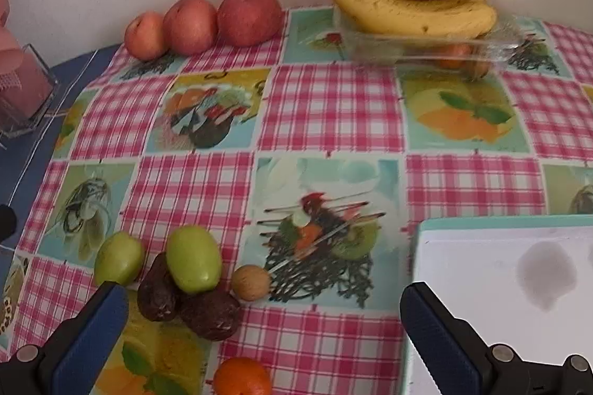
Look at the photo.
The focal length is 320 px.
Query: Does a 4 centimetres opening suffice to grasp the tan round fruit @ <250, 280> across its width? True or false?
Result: true
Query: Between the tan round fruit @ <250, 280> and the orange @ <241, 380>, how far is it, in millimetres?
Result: 64
